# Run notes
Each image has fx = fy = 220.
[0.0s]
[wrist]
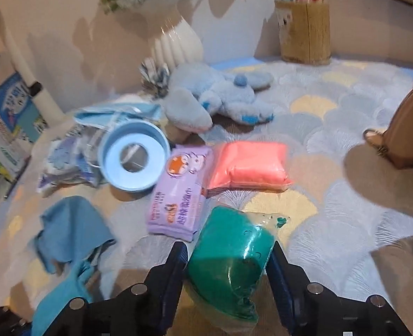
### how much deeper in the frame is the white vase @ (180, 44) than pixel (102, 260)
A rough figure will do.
Something like 134 mm.

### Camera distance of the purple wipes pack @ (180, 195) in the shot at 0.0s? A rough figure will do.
Close to 164 mm.

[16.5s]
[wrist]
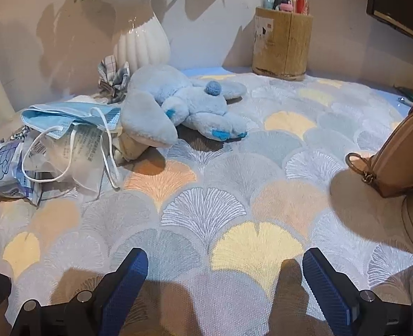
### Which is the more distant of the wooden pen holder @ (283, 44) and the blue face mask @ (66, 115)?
The wooden pen holder, by depth.

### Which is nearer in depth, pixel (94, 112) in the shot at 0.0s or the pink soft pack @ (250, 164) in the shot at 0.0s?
The pink soft pack @ (250, 164) in the shot at 0.0s, I think.

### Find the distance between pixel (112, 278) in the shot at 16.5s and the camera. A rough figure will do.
About 78 mm from the camera.

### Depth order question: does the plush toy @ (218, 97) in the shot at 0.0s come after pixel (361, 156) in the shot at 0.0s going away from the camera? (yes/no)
yes

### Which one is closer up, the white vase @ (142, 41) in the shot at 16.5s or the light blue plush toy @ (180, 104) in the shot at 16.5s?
Going with the light blue plush toy.

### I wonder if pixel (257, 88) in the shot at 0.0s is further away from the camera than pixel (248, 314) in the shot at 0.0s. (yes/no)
yes

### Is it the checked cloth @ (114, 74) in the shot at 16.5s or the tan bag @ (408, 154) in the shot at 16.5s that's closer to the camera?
Going with the tan bag.

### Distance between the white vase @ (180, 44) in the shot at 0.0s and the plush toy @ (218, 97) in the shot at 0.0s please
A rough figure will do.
About 158 mm.

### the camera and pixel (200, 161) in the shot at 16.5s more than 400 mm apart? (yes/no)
no

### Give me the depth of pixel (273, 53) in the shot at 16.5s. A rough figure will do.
I'd say 287 mm.

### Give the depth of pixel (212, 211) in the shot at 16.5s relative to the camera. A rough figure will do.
Roughly 146 mm.

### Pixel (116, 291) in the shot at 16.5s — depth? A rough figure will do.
Somewhere near 72 mm.

